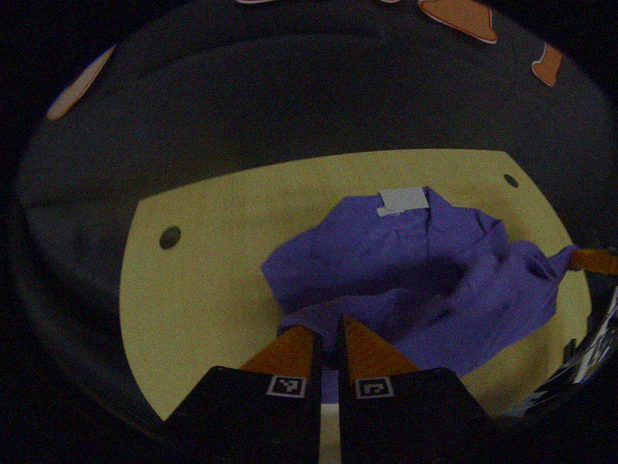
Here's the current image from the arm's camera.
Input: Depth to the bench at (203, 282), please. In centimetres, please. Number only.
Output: 30.1
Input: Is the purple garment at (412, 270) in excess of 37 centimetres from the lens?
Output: nope
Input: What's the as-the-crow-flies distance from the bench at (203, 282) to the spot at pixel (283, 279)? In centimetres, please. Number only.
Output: 13.2
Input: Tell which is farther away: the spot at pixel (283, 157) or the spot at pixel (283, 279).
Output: spot at pixel (283, 157)
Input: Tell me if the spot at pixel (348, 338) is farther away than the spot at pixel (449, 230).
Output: nope
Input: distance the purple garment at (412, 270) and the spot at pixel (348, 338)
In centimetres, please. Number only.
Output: 21.3
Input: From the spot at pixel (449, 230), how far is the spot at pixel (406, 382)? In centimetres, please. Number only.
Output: 31.7
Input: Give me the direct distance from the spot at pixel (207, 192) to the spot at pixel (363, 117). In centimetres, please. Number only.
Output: 33.4
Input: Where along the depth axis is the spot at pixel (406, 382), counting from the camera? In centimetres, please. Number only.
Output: 5.8
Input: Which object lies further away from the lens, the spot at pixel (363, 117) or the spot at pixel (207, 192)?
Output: spot at pixel (207, 192)
